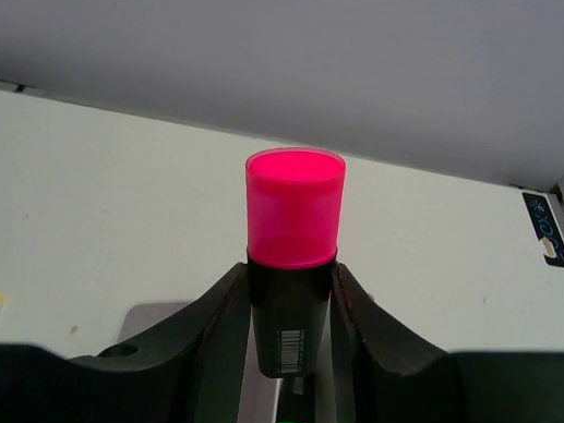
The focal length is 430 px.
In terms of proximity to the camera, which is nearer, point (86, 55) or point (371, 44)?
point (371, 44)

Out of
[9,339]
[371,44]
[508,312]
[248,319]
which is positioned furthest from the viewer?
[371,44]

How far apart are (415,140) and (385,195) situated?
11.5 centimetres

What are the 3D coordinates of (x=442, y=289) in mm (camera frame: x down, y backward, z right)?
(77, -412, 159)

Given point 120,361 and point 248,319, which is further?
point 248,319

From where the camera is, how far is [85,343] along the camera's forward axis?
32.6 centimetres

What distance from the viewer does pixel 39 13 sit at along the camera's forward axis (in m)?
0.469

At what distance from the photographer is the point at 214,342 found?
0.081m

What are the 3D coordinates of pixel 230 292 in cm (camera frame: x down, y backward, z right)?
(2.1, -11.1, -1.3)

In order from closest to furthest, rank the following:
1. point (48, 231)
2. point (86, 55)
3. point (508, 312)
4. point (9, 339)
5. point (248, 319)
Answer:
point (248, 319) → point (9, 339) → point (48, 231) → point (508, 312) → point (86, 55)

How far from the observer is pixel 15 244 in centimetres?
36.9

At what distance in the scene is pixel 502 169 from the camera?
0.571 metres

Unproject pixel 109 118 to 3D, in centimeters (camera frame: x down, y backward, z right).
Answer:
(-10.2, -48.4, -18.9)

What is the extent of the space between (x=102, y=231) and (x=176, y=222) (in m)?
0.064

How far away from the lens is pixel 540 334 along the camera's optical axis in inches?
15.65

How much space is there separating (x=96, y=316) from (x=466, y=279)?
34.5cm

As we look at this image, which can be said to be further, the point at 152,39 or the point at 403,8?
the point at 152,39

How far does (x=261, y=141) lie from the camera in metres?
0.504

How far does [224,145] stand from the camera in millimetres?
488

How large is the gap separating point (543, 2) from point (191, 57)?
368mm

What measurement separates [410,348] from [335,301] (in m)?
0.037

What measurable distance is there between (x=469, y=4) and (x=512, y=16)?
0.153 feet

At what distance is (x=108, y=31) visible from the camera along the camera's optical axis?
476mm
